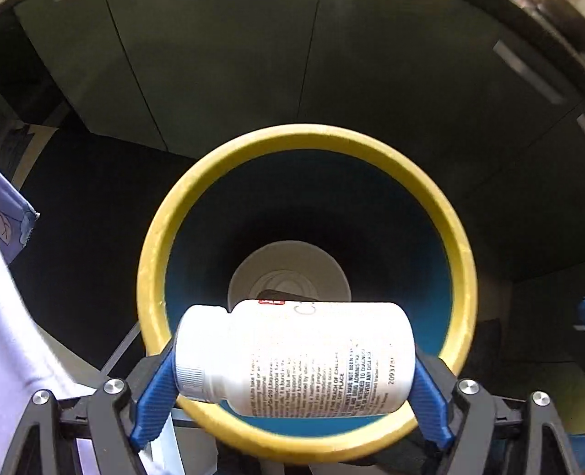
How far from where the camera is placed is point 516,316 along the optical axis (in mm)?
761

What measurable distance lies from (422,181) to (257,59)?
0.382 meters

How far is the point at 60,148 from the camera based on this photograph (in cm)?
87.4

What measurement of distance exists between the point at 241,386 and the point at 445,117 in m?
0.485

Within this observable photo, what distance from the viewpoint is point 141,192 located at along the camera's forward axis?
84.0 cm

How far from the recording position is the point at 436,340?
18.5 centimetres

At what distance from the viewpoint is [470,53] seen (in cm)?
26.4

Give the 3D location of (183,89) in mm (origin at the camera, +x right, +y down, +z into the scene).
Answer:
(-240, -336, 534)

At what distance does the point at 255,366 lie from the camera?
8.3 cm

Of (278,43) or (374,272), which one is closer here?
(374,272)

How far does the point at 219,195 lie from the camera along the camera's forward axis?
0.197 metres

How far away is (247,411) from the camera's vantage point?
8.5 centimetres

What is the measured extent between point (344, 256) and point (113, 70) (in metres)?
0.684

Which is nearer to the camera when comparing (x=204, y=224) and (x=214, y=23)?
(x=204, y=224)

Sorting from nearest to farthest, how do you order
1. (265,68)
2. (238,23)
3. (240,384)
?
(240,384) → (238,23) → (265,68)

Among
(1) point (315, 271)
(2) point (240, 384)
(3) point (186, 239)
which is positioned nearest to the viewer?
(2) point (240, 384)

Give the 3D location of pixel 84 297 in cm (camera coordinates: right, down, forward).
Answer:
(-68.3, 18.4, 72.4)

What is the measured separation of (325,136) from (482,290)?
945 mm

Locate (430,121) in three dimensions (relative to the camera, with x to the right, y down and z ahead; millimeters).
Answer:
(237, -204, 418)

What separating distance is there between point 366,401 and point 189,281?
148 mm

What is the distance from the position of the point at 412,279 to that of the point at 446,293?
0.144ft

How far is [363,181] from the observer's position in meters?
0.226
